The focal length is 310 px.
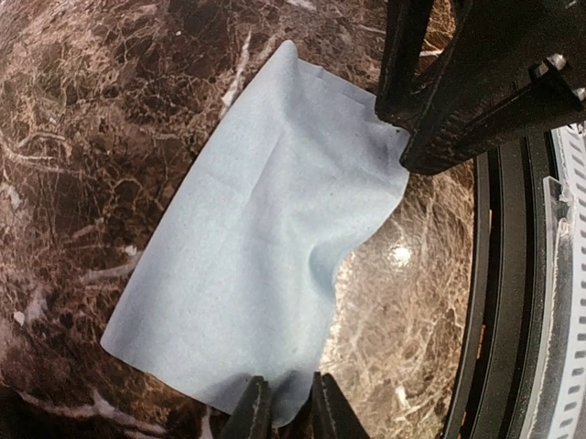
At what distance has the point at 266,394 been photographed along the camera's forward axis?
7.8cm

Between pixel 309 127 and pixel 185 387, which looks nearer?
pixel 185 387

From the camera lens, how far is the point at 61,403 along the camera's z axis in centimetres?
8.1

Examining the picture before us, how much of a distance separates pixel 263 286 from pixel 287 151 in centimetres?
4.7

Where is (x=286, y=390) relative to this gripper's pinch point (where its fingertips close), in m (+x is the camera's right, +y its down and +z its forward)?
(-0.002, 0.003, 0.002)

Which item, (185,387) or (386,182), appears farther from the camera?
(386,182)

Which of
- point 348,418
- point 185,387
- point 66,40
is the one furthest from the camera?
point 66,40

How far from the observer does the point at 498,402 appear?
108 millimetres

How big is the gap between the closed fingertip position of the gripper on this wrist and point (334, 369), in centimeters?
1.8

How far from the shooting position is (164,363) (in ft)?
0.299

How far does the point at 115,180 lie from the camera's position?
0.338 feet

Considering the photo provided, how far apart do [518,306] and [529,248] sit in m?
0.032

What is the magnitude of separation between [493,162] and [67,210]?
0.193m

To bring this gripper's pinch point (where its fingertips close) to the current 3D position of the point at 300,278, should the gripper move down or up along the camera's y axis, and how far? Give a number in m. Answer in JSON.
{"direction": "up", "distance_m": 0.035}

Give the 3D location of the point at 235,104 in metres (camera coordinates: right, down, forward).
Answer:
(-0.019, -0.044, 0.114)

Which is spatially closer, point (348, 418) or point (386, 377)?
point (348, 418)

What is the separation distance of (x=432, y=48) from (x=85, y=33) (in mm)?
185

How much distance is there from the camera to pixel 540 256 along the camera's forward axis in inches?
5.02

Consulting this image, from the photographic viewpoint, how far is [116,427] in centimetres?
8.3

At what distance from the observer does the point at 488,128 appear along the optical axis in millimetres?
87

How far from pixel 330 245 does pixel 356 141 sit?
0.142 ft

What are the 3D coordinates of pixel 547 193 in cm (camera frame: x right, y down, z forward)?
(15.0, -1.6, 13.7)

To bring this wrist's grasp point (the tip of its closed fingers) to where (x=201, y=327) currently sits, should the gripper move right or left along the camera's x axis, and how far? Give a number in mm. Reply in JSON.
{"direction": "left", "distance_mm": 29}

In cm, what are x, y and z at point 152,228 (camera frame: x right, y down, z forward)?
(-4.6, 0.3, 10.2)

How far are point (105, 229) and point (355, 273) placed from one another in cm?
9.1

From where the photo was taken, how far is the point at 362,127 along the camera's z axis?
0.400 ft

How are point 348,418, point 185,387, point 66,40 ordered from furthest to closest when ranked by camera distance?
point 66,40 → point 185,387 → point 348,418
